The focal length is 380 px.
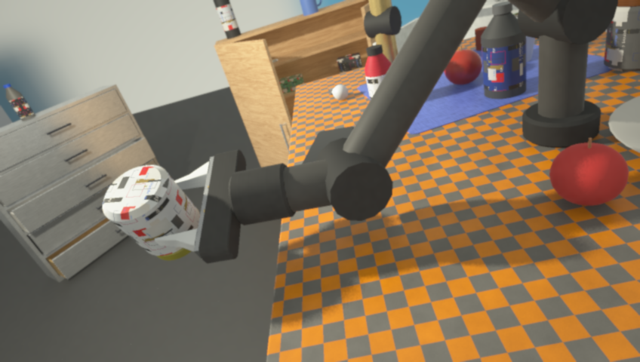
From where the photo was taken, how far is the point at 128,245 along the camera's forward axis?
2.185m

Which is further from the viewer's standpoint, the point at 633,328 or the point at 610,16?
the point at 610,16

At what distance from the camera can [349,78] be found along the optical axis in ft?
3.391

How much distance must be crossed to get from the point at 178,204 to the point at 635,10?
28.01 inches

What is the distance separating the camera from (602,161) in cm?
35.3

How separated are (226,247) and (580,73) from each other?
456 millimetres

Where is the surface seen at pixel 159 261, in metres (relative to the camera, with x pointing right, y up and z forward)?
(-0.830, -0.416, 1.957)

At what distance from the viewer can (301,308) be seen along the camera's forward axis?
370 mm

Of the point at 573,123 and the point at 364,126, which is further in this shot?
the point at 573,123

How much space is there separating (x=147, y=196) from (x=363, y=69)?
0.826 meters

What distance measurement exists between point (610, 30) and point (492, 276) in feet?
1.752

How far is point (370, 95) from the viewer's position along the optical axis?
74.9 centimetres

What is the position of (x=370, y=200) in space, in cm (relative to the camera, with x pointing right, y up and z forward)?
(5.2, -2.0, 38.9)

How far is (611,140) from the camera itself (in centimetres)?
47.2

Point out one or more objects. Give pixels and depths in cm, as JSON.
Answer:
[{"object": "bottle", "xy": [503, 54], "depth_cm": 61.9}, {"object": "bulb", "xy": [339, 92], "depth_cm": 87.0}, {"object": "jar", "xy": [150, 209], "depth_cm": 39.0}]

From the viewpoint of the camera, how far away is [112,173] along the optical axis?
2.171 meters

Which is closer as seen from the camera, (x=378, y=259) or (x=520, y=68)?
(x=378, y=259)

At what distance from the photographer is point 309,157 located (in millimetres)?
644
